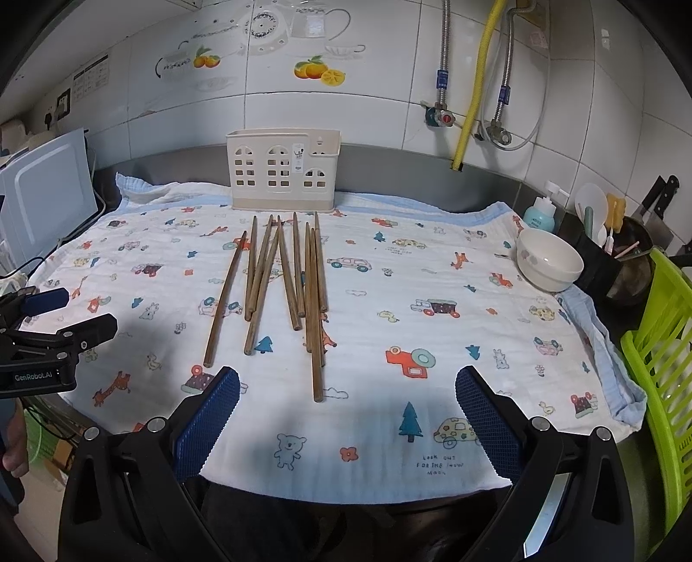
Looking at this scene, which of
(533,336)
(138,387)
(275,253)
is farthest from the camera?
(275,253)

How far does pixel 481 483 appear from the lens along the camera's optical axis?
0.141 metres

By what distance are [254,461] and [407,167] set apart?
0.545m

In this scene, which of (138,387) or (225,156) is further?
(225,156)

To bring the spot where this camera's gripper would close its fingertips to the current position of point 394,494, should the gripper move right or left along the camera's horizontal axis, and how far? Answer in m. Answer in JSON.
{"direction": "right", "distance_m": 0.032}

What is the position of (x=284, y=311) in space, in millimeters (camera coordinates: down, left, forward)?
(18, 61, 264)

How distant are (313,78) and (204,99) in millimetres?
235

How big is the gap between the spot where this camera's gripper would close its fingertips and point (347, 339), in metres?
0.116

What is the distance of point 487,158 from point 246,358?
0.610 meters

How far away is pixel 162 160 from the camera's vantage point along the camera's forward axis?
0.447 meters

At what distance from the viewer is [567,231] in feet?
1.268

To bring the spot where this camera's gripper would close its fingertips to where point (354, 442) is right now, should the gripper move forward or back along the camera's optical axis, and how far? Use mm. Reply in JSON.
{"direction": "forward", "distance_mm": 40}

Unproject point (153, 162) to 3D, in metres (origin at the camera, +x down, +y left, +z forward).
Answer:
(-0.306, 0.447, 0.446)

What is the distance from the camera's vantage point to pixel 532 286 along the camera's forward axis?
0.349 metres

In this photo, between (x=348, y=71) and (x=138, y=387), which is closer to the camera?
(x=138, y=387)

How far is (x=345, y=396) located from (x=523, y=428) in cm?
15.4

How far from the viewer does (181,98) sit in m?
0.378

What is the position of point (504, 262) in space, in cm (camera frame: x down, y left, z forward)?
(-5.2, -26.4, 38.3)

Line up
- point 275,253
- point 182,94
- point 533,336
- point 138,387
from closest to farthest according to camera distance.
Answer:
point 138,387 → point 533,336 → point 275,253 → point 182,94

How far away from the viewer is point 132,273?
0.286 meters

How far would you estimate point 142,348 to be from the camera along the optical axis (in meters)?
0.203

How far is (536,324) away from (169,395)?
410mm

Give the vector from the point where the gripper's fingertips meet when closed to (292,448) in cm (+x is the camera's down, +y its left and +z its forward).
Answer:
(7.1, 3.8, 3.1)

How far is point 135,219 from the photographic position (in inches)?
16.23

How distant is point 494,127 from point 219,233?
55.7cm

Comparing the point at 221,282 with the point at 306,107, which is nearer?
the point at 221,282

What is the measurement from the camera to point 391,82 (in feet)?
1.300
